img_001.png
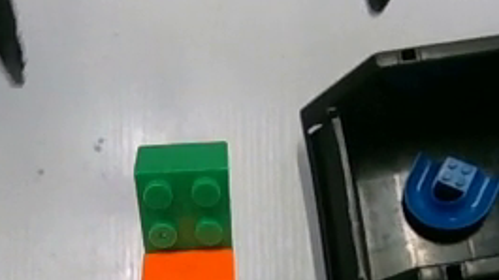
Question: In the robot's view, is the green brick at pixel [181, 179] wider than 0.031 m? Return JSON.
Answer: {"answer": false}

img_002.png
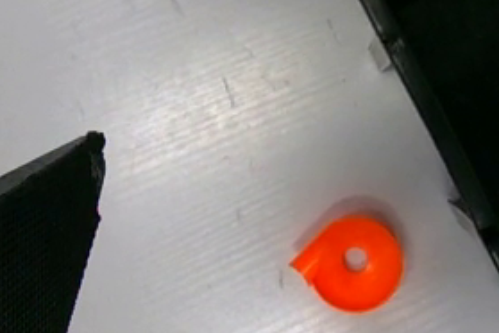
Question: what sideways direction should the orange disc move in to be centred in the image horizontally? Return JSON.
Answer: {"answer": "left"}

